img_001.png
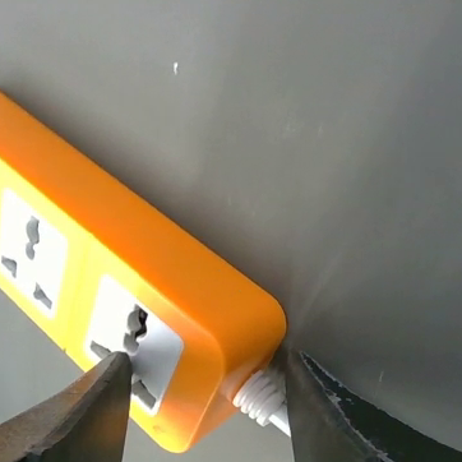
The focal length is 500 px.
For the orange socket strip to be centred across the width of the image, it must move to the right.
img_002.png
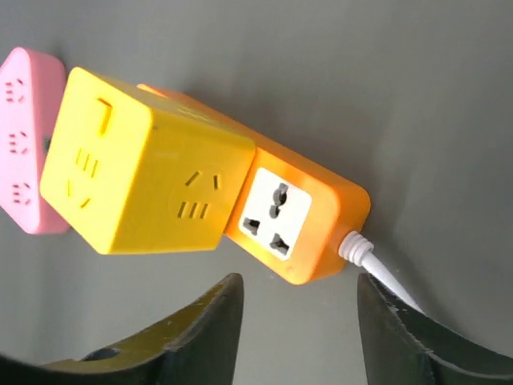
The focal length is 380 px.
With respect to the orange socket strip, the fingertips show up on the left side of the frame.
